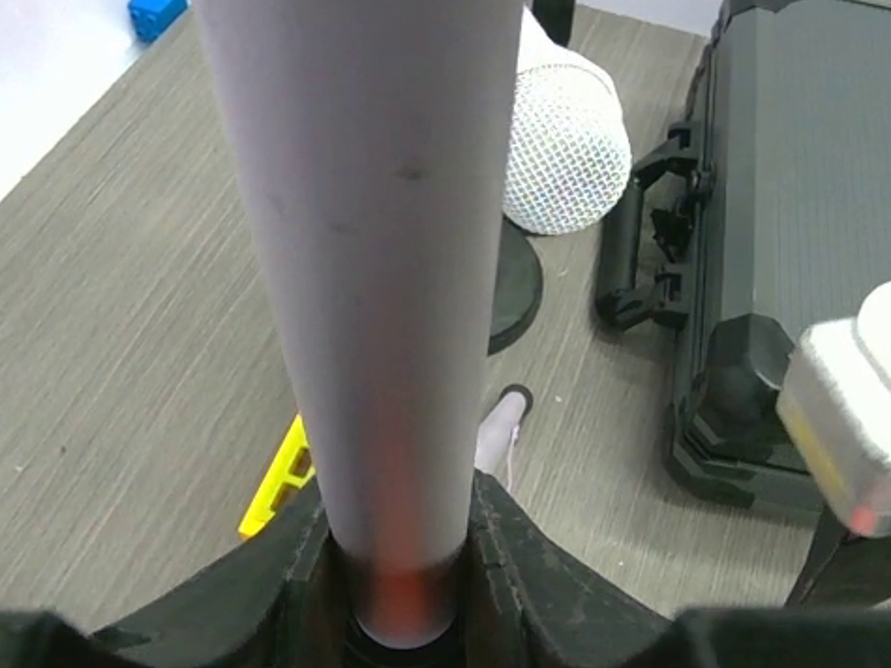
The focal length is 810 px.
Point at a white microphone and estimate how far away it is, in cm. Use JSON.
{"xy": [567, 169], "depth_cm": 22.9}
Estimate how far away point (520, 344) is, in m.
0.499
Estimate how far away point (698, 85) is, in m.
0.548
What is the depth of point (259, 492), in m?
0.415
